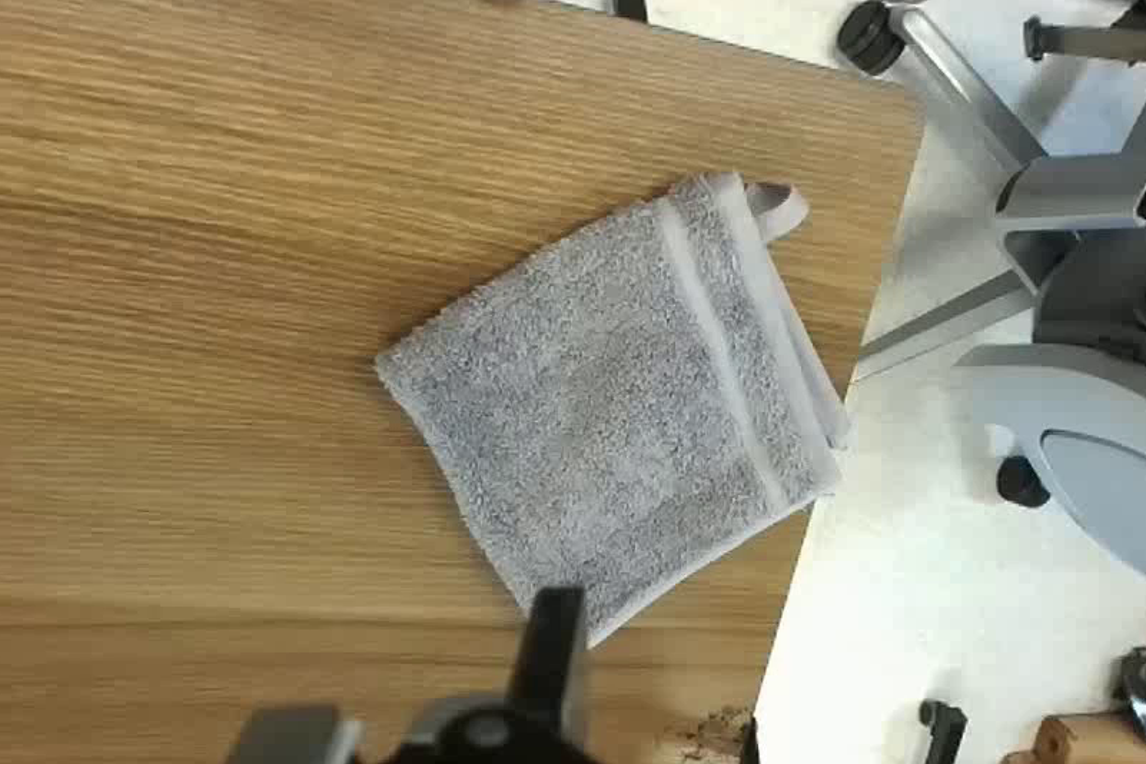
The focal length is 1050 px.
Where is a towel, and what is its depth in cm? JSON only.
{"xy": [627, 397], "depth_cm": 46.2}
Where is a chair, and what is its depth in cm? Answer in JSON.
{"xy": [1142, 481], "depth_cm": 67.5}
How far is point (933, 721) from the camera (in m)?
1.468
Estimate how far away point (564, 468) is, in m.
0.469
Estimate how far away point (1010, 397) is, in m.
0.759
